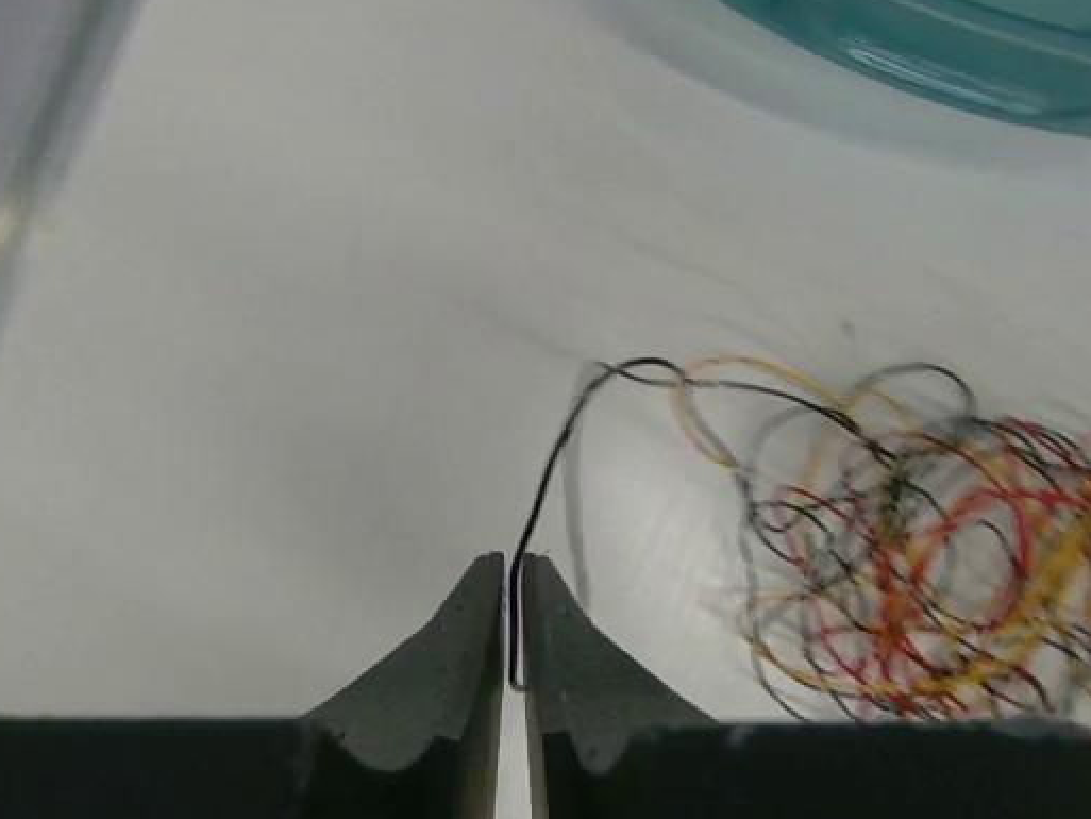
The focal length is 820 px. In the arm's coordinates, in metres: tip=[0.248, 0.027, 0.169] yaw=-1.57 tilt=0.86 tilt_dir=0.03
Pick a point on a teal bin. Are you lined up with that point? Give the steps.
Teal bin: pixel (1047, 39)
Where the gripper would land if it went straight down: (495, 520)
Error right in the picture ≈ 0.151 m
Error up in the picture ≈ 0.135 m
Picture right, in the arm's axes = (cos(yaw), sin(yaw)) = (cos(-1.57), sin(-1.57)) = (0.001, -1.000)
Picture up, in the arm's axes = (-sin(yaw), cos(yaw)) = (1.000, 0.001)
Move = error right · picture right + error up · picture up = 0.151 · (0.001, -1.000) + 0.135 · (1.000, 0.001) = (0.135, -0.151) m
New position = tip + move = (0.248, 0.027) + (0.135, -0.151) = (0.383, -0.124) m
Distance to move = √(0.135² + (-0.151)²) = 0.203 m
Lined up (within 0.02 m)? 0.203 ≥ 0.02, so no
